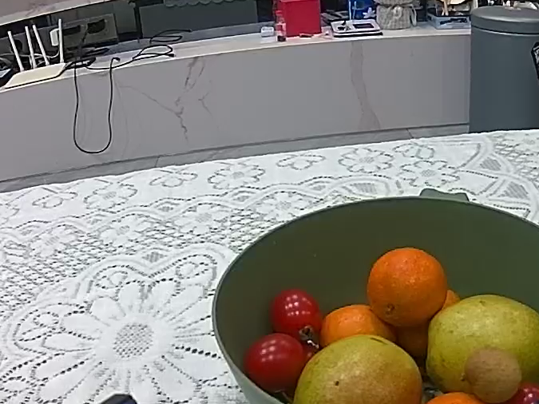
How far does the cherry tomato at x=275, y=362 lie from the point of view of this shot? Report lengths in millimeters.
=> 306 millimeters
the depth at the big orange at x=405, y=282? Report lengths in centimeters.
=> 32.0 centimeters
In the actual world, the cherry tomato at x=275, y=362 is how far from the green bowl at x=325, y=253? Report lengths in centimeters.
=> 9.2 centimeters
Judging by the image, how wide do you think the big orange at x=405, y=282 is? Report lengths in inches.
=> 1.7 inches
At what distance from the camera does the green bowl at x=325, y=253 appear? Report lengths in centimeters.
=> 37.5 centimeters
